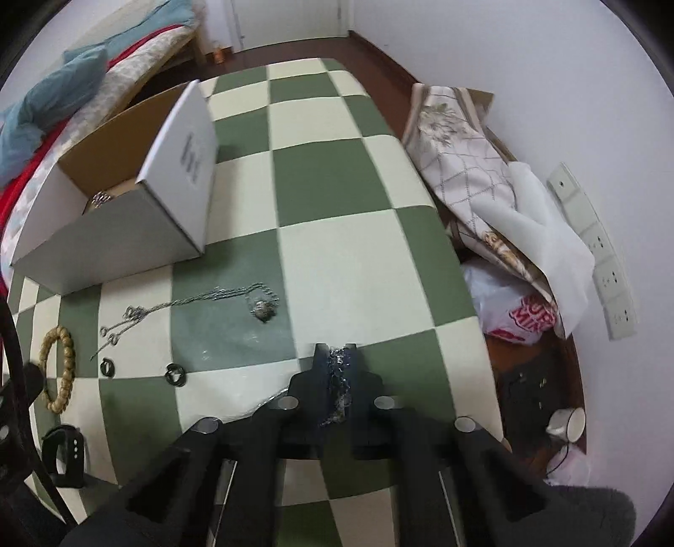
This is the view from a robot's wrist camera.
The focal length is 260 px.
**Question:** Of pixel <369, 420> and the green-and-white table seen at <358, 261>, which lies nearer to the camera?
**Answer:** pixel <369, 420>

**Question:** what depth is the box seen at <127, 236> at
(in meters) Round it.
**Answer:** approximately 0.11 m

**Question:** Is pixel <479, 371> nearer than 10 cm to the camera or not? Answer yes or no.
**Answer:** no

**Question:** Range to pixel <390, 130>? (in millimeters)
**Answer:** approximately 200 mm

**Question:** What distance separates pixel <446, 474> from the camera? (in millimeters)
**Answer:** approximately 58 mm

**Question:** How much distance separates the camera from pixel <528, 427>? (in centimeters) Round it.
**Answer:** approximately 45 cm

